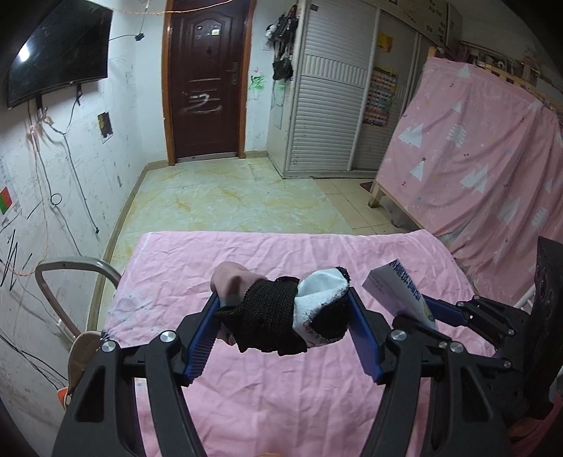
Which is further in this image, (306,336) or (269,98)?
(269,98)

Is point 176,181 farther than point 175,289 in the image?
Yes

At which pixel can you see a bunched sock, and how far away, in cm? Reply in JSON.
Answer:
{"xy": [282, 325], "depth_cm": 9.1}

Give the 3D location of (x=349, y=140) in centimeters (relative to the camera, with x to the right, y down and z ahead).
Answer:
(68.5, -101.0, 196.9)

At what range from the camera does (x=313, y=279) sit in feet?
0.357

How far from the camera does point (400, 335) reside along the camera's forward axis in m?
0.070

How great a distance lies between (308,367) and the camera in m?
0.197

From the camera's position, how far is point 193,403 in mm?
146

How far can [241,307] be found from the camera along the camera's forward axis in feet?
0.322

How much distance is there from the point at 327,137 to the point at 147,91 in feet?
6.307

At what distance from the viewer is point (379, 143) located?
212.5 cm

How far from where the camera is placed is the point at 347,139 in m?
1.949

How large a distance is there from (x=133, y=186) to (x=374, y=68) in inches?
102.72

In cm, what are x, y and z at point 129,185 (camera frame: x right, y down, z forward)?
(-139.3, -49.6, 155.6)

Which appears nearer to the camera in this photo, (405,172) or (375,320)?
(375,320)

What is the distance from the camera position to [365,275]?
29.9 centimetres

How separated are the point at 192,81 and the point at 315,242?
7.576ft

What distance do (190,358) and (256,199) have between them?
175.5 cm
